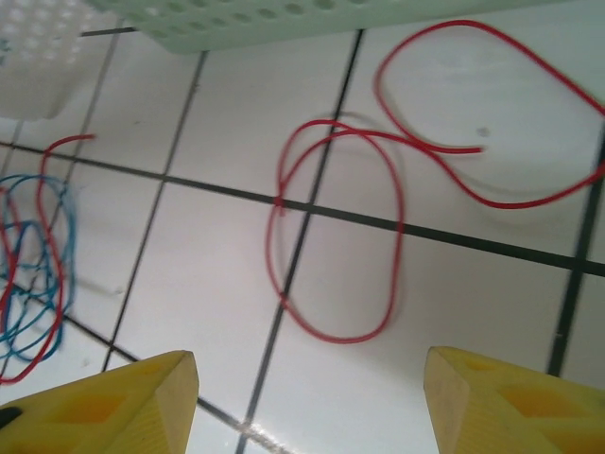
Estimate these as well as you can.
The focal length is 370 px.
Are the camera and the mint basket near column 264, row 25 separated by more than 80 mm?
Yes
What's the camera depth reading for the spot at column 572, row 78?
127 mm
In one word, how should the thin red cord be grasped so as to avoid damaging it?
Gently
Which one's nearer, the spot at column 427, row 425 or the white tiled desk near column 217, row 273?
The spot at column 427, row 425
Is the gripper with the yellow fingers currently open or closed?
It is open.
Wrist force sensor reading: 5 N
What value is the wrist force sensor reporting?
5 N
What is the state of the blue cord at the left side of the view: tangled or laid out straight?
It is tangled.
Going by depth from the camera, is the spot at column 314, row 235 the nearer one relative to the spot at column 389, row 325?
No
